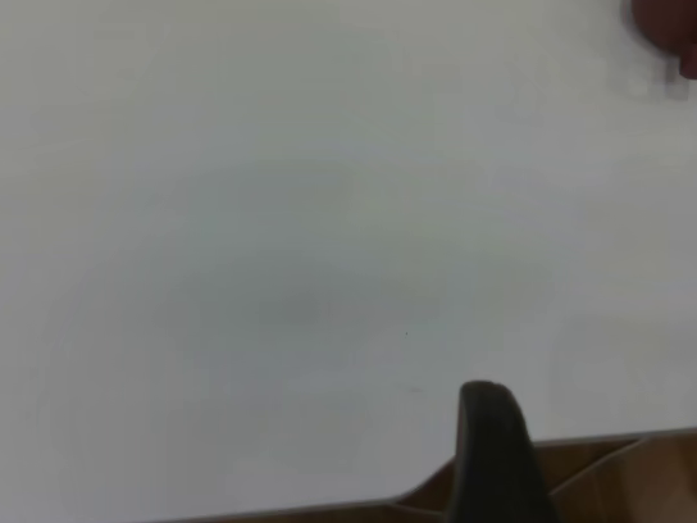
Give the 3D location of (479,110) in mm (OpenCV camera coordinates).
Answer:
(94, -109, 565)

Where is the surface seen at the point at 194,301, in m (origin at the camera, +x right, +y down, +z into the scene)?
(-0.098, 0.026, 0.497)

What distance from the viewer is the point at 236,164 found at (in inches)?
21.33

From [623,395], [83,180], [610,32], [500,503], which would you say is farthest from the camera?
[610,32]

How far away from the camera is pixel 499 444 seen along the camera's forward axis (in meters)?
0.105

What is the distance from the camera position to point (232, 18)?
598 millimetres

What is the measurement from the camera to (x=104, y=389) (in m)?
0.471

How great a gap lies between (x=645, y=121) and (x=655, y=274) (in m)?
0.122

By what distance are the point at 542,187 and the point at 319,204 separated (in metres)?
0.153

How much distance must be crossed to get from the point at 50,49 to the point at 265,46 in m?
0.157

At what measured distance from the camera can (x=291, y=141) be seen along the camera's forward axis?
551 mm

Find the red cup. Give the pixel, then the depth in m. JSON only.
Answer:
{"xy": [696, 5], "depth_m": 0.533}

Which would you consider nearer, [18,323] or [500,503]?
[500,503]

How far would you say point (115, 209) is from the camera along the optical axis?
1.720 ft

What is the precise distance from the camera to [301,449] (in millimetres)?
457

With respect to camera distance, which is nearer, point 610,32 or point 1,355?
point 1,355

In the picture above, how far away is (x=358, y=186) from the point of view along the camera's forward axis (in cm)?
53.6

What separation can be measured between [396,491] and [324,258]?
0.153 meters
